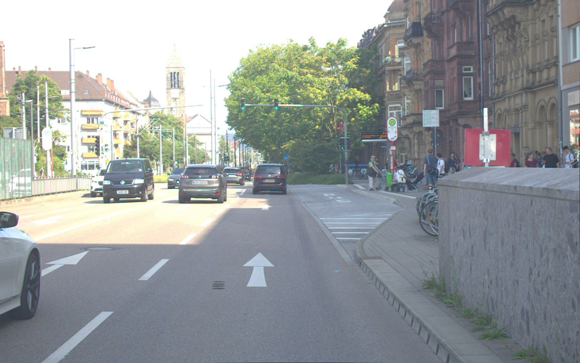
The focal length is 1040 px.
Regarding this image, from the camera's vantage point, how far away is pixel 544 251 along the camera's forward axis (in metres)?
7.43

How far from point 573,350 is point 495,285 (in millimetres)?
2481

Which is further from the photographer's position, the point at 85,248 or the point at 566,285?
the point at 85,248

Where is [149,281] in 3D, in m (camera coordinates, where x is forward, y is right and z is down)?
(13.90, -1.86, 1.38)

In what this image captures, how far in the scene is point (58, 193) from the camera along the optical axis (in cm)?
5268

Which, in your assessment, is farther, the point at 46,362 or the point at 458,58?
the point at 458,58

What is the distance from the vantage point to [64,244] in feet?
64.1

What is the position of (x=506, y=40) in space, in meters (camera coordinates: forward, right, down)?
(58.85, 12.42, -7.73)

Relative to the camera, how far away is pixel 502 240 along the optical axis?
8831 mm

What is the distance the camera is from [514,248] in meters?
8.35

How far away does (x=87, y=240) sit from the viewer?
20766 mm

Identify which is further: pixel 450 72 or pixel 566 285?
pixel 450 72

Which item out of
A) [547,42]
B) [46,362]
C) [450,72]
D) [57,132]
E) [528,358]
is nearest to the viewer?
[528,358]

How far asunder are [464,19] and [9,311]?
2598 inches

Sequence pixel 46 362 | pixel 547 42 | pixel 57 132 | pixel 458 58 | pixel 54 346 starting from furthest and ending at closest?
pixel 458 58 > pixel 57 132 > pixel 547 42 > pixel 54 346 > pixel 46 362

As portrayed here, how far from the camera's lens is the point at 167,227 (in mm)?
25099

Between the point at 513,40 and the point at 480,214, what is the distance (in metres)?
49.5

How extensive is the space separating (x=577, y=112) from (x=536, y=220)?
130ft

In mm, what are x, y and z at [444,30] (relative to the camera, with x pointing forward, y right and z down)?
(74834, 11340, -10592)

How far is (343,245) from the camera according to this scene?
20.2 m

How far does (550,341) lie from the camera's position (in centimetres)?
734

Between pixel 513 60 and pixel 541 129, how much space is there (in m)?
8.00

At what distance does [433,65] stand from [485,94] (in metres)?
13.8
